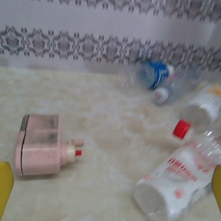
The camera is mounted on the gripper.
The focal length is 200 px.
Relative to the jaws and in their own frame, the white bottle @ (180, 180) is nine centimetres to the right, fourteen centimetres down and thirteen centimetres forward.
